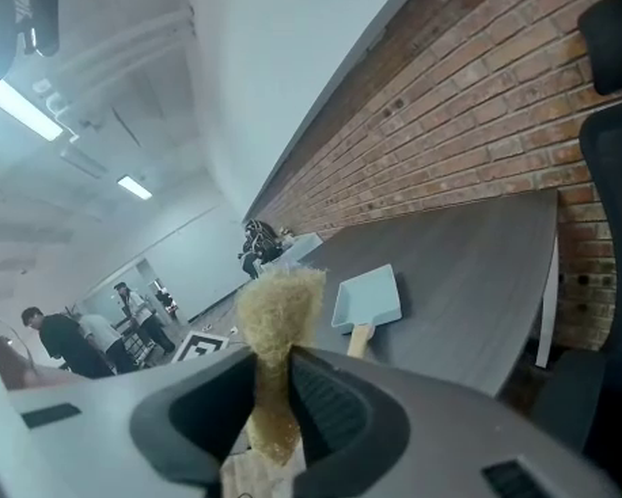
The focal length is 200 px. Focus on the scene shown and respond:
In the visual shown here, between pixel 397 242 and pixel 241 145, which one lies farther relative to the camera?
pixel 241 145

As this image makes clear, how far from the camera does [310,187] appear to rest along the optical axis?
61.85 inches

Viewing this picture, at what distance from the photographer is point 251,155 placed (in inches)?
68.10

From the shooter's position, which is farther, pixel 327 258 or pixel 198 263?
pixel 198 263

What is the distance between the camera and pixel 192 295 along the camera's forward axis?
13.927ft

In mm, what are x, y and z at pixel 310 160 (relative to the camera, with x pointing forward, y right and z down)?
(1351, 8, -603)

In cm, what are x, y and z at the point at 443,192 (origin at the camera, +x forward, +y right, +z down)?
(76.5, 53.5, -22.2)

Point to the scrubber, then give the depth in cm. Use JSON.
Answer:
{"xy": [276, 305], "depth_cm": 10.2}

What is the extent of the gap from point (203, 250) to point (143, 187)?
193.5 centimetres

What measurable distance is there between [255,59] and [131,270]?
4988 mm

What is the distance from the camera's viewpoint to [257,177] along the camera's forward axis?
195.3cm

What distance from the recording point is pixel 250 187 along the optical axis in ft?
7.789

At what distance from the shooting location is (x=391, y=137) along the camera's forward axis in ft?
2.639

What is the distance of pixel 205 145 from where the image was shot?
2947mm

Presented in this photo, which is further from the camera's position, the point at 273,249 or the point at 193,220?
the point at 193,220

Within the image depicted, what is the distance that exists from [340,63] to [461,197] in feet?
2.157

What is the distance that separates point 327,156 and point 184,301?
15.322ft

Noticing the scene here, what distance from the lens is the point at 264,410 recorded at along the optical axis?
10.0 cm
